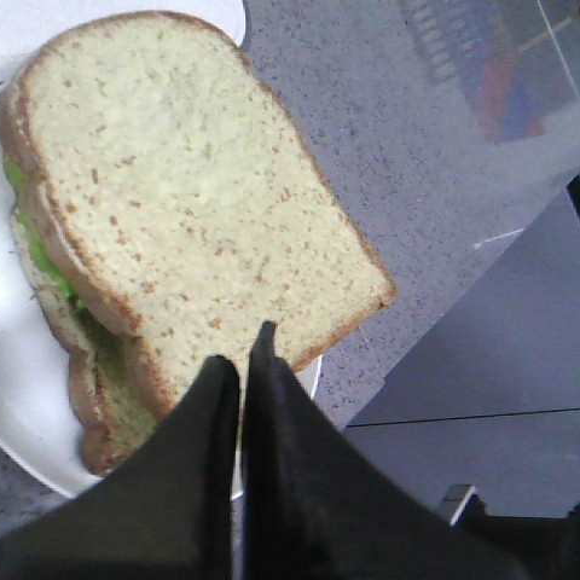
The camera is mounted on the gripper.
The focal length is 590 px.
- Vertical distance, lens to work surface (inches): 8.2
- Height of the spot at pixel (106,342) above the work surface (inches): 0.9
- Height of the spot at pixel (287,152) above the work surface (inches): 2.7
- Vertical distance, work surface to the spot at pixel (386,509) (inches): 6.5
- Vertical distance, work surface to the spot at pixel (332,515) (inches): 6.4
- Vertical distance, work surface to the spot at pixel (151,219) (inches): 2.3
